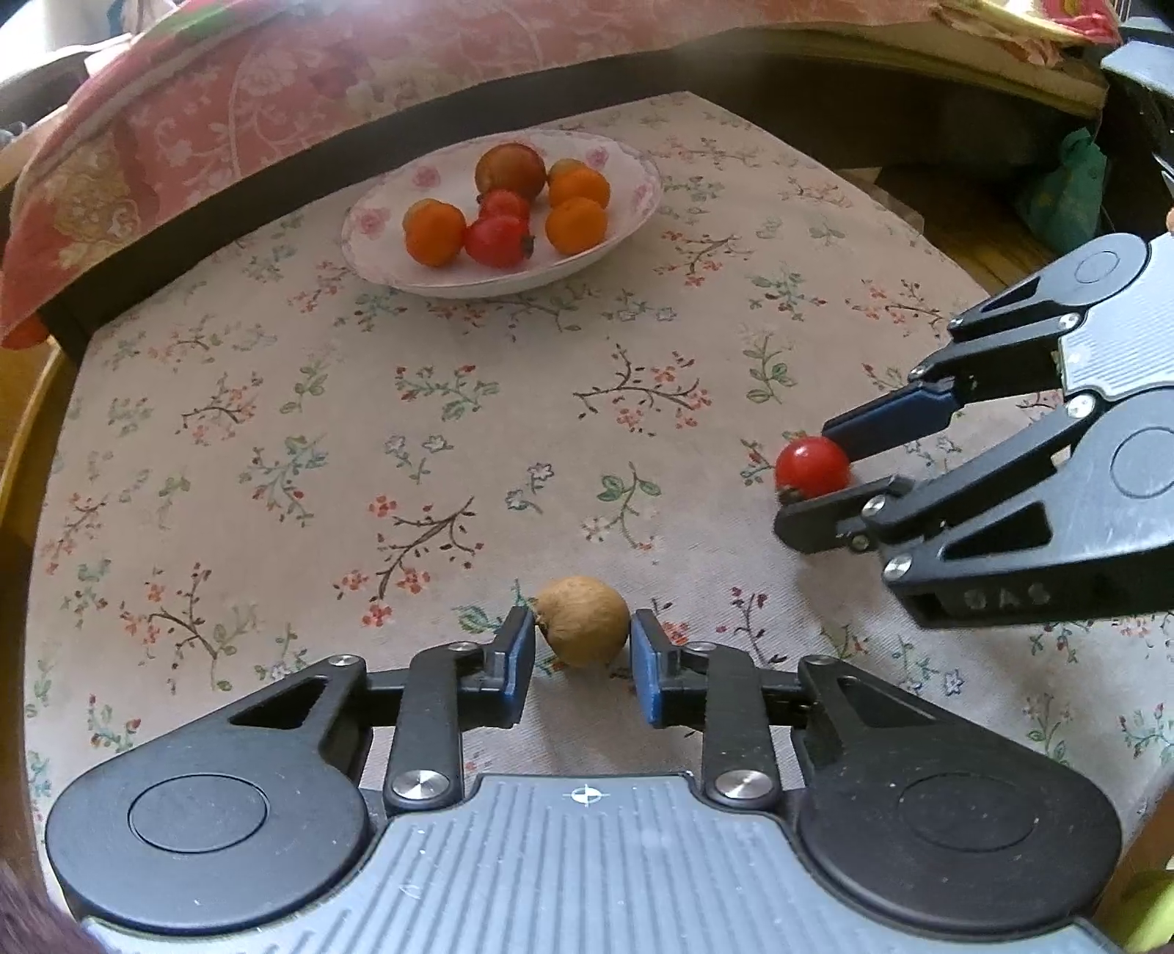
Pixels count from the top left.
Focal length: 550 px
Seen from the camera, does the plate at (373, 236) have to move closer or farther to get over to the red cherry tomato at (813, 465)?

Closer

Without touching the camera, which way should the red cherry tomato at (813, 465) be moved sideways so that it's centred horizontally in the frame?

Left

Is the plate at (373, 236) on the right-hand or left-hand side of the tan round fruit at (585, 617) in this picture?

Left

I need the image direction: is the plate at (373, 236) up or down from the red cherry tomato at (813, 465) in this shot?

Up

If a person carried the tan round fruit at (585, 617) to the plate at (373, 236), would they be moving it farther from the camera or closer to the camera?

Farther

Hey, quick question: would the tan round fruit at (585, 617) be too wide for the gripper if the fingers open to 1cm?

Yes

Which is it in the photo: is the tan round fruit at (585, 617) up or down from the plate at (373, 236)?

Down

